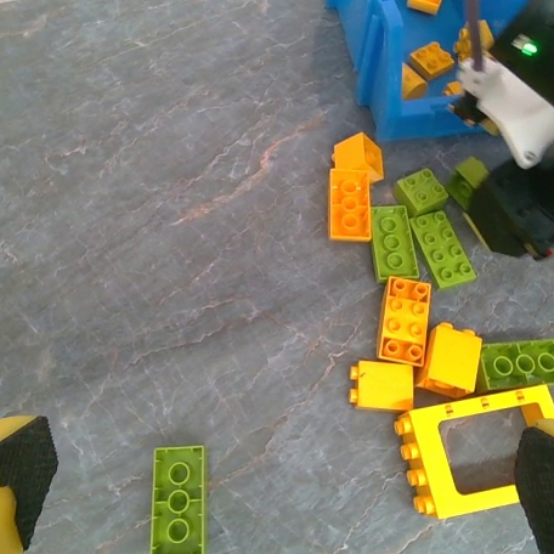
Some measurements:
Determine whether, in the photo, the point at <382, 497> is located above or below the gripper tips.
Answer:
below
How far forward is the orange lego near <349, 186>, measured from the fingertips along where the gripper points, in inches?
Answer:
about 12.2 inches
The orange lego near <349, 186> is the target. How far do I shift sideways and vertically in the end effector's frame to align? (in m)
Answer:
right 0.051 metres, down 0.042 metres
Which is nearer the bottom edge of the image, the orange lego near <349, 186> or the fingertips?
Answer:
the fingertips
